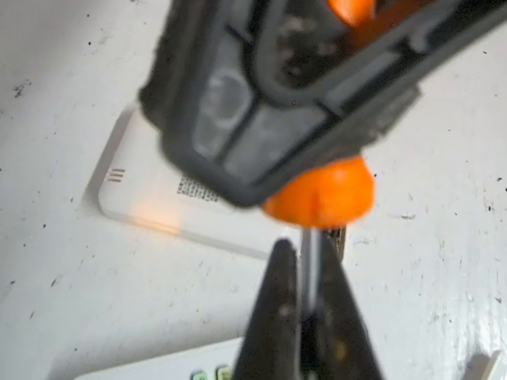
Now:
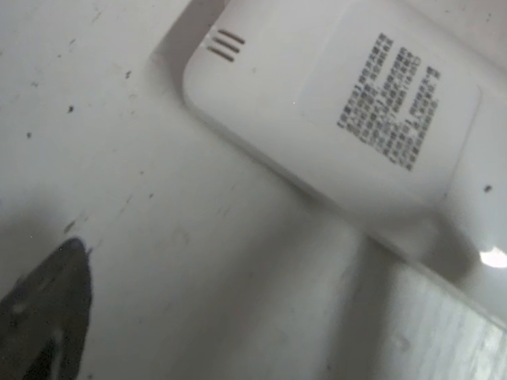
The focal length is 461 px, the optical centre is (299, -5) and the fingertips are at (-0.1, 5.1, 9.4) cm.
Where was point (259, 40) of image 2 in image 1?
[133, 167]
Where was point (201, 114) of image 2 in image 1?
[110, 211]
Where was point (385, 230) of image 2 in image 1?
[216, 237]
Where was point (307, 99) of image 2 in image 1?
[160, 187]
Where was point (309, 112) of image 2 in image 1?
[163, 193]
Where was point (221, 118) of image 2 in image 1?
[120, 210]
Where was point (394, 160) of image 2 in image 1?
[208, 199]
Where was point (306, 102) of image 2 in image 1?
[160, 189]
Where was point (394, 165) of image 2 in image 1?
[209, 202]
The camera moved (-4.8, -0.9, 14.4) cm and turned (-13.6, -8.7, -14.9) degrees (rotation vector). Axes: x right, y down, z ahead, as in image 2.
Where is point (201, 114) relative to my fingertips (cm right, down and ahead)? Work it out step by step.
Match in image 1: (110, 211)
Lens distortion: small, but non-square pixels can throw off triangulation
Estimated depth ≈ 11.1 cm
Right of the camera ≈ -2.4 cm
Down from the camera ≈ 2.7 cm
From the fingertips = (right, down, depth) - fingertips = (-2.4, 2.7, 11.1) - (-0.1, 5.1, 9.4) = (-2.3, -2.4, 1.7) cm
Is that point where the fingertips would close? no
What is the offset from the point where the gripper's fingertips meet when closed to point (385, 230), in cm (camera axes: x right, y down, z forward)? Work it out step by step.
Match in image 1: (216, 237)
Lens distortion: small, but non-square pixels can throw off triangulation
Estimated depth ≈ 10.4 cm
Right of the camera ≈ 1.9 cm
Down from the camera ≈ 5.0 cm
From the fingertips = (right, down, depth) - fingertips = (1.9, 5.0, 10.4) - (-0.1, 5.1, 9.4) = (2.0, -0.1, 1.0) cm
Is that point where the fingertips would close? maybe
